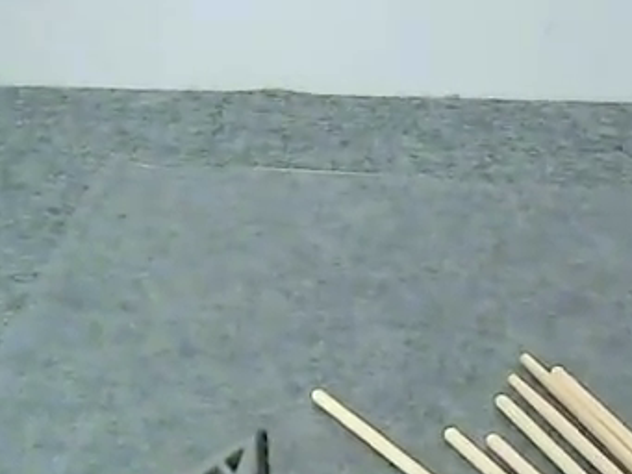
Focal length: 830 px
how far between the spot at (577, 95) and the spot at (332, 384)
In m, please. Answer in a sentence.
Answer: The spot at (332, 384) lies at a distance from the spot at (577, 95) of about 0.268 meters.
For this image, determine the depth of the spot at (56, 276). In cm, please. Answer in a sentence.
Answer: In this image, the depth of the spot at (56, 276) is roughly 39.0 centimeters.
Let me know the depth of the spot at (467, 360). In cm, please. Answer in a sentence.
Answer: The z-distance from the camera to the spot at (467, 360) is 34.1 centimeters.
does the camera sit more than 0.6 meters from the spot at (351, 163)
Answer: No
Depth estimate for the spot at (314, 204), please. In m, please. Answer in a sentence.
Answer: The z-distance from the camera to the spot at (314, 204) is 0.427 meters.
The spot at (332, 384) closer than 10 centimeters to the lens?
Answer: No
